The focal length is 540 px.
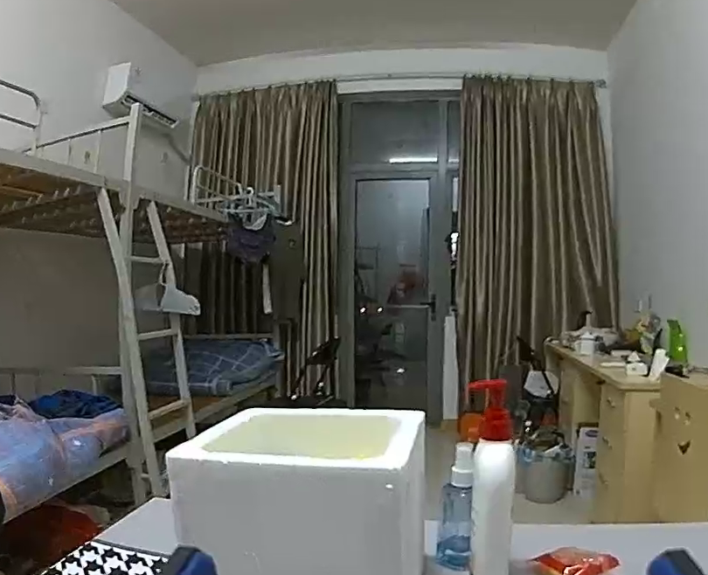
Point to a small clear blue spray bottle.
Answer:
(454, 516)

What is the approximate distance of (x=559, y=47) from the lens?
375.5 cm

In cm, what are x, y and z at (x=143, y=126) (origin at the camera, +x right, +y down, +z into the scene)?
(-155.5, -124.1, 364.6)

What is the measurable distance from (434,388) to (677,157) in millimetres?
2419

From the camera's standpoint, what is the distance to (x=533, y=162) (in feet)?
12.239

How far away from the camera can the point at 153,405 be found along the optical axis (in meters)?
2.552

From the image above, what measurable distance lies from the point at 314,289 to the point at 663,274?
2.403 meters

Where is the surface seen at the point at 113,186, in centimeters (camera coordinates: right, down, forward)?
(-94.3, -43.0, 194.1)

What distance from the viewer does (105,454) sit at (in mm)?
1789

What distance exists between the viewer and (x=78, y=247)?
297.9 centimetres

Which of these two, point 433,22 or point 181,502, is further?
point 433,22

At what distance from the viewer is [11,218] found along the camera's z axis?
2180 millimetres

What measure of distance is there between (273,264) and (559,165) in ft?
7.080

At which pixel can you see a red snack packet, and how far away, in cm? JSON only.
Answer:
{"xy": [573, 566], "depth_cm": 40.6}

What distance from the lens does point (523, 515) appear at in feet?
7.281

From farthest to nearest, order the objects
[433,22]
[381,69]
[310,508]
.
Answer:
1. [381,69]
2. [433,22]
3. [310,508]

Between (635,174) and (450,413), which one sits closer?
(635,174)

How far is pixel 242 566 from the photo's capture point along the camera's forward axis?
13.32 inches

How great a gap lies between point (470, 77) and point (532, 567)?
394.6 centimetres
